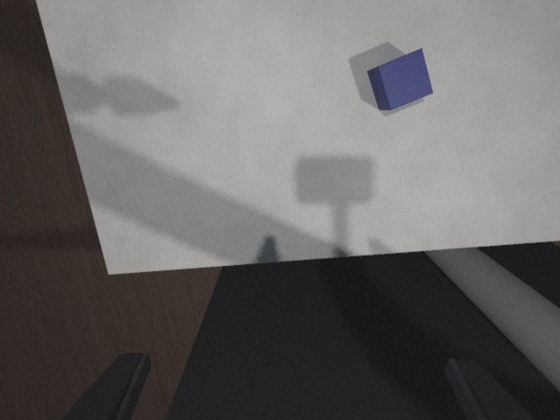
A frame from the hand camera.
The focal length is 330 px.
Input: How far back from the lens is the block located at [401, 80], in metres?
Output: 0.309 metres
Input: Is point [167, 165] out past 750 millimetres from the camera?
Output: No
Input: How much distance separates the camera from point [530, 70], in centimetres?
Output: 34.3 centimetres
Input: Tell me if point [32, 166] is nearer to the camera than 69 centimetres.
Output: No
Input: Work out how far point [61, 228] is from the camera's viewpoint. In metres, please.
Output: 1.269 metres
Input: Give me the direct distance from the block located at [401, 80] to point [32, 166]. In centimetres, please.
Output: 133.8 centimetres
